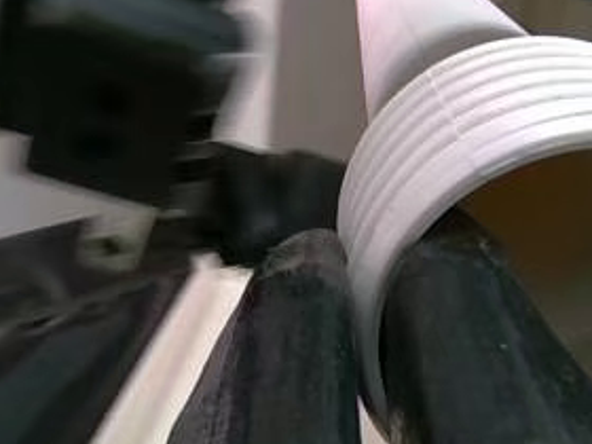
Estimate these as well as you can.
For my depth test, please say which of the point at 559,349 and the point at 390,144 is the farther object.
the point at 390,144
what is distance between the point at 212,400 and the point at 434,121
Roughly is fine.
4 cm
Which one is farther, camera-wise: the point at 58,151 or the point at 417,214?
the point at 58,151
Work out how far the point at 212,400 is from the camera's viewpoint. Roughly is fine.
7 cm
